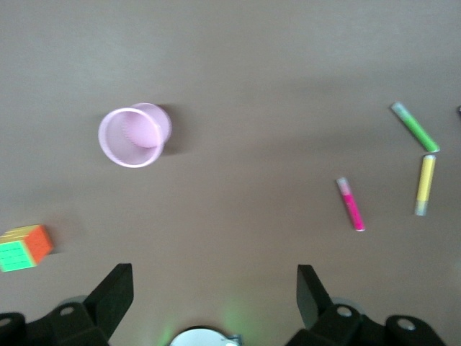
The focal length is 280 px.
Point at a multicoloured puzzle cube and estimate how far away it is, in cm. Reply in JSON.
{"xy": [25, 246], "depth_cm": 50.9}
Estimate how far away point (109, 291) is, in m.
0.122
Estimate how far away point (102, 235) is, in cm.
57.3
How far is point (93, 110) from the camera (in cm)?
48.5
